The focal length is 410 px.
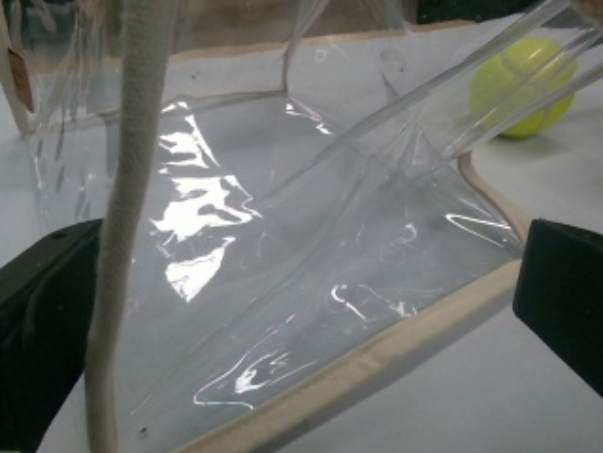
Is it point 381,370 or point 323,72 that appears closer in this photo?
point 381,370

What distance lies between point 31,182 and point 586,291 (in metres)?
0.253

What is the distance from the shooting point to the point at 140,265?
7.06 inches

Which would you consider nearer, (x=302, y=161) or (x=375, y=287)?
(x=375, y=287)

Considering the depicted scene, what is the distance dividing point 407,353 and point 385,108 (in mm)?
240

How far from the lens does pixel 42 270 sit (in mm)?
64

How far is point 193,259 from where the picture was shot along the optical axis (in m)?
0.186

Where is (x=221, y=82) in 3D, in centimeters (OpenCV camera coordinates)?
(-7.2, -13.0, 36.4)

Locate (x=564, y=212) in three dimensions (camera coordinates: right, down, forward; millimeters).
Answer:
(152, -8, 248)

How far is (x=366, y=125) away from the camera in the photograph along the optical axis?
31.1 centimetres

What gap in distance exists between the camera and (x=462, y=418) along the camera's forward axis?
139mm

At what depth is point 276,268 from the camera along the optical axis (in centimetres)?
18.7

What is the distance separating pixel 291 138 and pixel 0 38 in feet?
0.605

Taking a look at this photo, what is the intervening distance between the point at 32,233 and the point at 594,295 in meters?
0.215

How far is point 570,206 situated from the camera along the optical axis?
0.832 ft

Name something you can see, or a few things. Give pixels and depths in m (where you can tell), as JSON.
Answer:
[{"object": "ball", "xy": [522, 85]}, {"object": "cream strap", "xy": [127, 187], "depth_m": 0.052}, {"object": "bag", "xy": [266, 236], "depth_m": 0.203}]

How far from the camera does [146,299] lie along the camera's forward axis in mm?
166

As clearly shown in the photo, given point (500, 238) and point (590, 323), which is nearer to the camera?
point (590, 323)
